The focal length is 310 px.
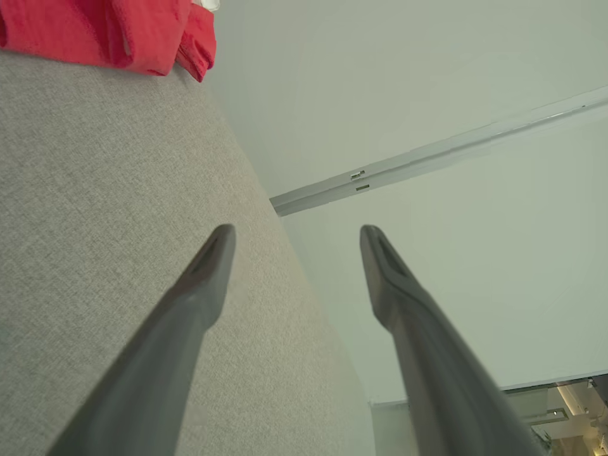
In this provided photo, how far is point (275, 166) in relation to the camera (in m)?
0.663

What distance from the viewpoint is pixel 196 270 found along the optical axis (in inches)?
3.51

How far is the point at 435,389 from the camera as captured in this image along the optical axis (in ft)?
0.207

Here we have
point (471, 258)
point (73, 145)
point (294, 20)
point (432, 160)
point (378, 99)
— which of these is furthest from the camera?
point (471, 258)

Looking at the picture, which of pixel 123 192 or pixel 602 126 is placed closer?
pixel 123 192

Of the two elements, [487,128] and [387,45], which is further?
[487,128]

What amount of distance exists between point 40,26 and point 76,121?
2.04 inches

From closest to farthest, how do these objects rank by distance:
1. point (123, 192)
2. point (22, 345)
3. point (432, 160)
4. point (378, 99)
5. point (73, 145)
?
point (22, 345) < point (73, 145) < point (123, 192) < point (378, 99) < point (432, 160)

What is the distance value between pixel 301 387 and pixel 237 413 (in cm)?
13.2

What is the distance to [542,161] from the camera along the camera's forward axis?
669mm

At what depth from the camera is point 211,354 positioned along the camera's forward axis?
235 millimetres

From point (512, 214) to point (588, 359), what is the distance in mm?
744

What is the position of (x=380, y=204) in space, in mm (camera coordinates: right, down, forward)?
(180, -57, 732)

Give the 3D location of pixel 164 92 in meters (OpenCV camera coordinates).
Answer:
(-0.128, -0.126, 0.271)

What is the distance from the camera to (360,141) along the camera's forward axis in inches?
25.22

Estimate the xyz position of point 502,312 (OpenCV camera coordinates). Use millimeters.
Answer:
(585, 249, 927)

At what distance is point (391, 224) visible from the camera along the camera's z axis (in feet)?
2.516

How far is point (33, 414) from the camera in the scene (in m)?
0.120

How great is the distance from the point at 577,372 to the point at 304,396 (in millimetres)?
1223

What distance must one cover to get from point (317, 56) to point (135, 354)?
597 mm

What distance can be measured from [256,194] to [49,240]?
0.916ft

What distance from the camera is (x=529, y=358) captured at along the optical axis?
103.9 centimetres
